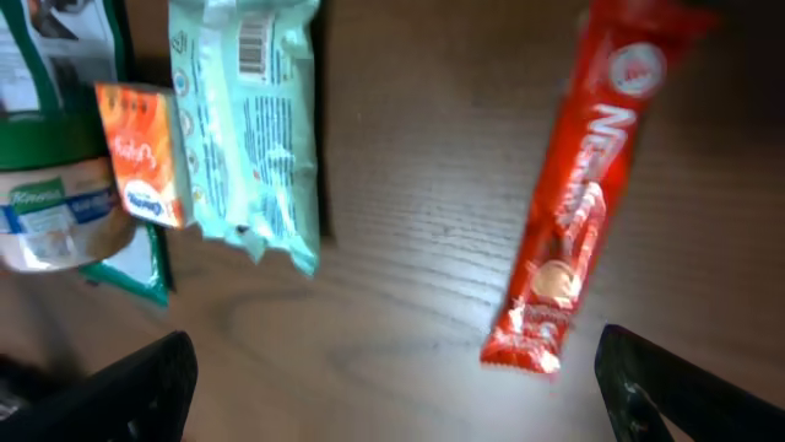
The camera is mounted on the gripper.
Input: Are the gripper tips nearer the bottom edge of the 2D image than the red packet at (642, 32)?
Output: Yes.
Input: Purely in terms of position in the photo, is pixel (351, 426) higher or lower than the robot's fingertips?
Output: Pixel (351, 426) is lower in the photo.
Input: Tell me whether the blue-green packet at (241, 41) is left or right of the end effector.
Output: The answer is left.
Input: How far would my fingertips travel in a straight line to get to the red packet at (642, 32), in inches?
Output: It's 4.6 inches.
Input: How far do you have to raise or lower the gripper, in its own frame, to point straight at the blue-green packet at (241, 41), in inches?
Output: Move 2.8 inches up.
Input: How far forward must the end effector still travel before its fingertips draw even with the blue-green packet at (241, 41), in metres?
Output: Looks like 0.112 metres.
